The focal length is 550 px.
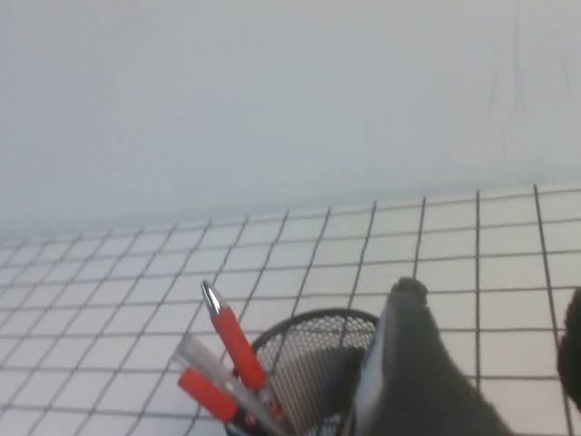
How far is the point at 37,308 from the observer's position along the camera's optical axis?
59.9cm

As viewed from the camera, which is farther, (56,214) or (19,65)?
(56,214)

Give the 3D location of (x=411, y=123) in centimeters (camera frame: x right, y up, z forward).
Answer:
(11.7, 9.2, 50.1)

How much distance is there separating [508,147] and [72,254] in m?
0.509

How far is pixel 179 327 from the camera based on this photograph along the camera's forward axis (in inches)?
19.26

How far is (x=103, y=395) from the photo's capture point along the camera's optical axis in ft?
1.472

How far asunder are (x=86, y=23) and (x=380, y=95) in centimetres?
29.1

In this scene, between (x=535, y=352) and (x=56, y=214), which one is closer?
(x=535, y=352)

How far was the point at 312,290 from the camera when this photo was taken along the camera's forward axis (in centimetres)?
47.5

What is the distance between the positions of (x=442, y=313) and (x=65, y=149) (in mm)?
461

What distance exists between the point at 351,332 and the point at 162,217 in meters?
0.420

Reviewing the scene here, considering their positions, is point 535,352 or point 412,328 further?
point 535,352

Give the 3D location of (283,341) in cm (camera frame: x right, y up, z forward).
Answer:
(0.0, -6.2, 28.9)

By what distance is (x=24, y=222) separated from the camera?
0.733 metres

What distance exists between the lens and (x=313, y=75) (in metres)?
0.499

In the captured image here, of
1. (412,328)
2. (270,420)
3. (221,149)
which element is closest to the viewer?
(412,328)

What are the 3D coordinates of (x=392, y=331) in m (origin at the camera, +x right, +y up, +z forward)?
(0.019, -0.019, 0.096)

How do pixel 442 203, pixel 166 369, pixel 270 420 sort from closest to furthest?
pixel 270 420 < pixel 166 369 < pixel 442 203

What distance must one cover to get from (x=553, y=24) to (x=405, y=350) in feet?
1.366

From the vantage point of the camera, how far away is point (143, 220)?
26.40 inches

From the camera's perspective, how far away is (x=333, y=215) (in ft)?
1.861

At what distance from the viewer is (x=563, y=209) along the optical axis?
0.459 m

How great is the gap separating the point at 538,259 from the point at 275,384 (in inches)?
9.71
